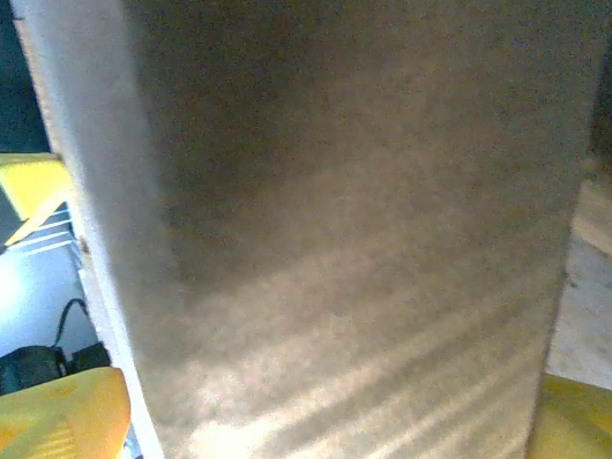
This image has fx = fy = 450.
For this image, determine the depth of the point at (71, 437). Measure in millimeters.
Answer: 71 millimeters or so.
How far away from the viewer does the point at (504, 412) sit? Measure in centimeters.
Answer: 7.2 centimeters from the camera.
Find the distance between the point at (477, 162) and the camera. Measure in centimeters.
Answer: Roughly 5.5 centimeters.
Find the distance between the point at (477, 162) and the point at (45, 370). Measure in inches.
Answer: Approximately 21.0 inches.
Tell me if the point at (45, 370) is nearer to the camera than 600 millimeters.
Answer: yes
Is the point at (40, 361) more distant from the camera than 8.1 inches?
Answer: yes
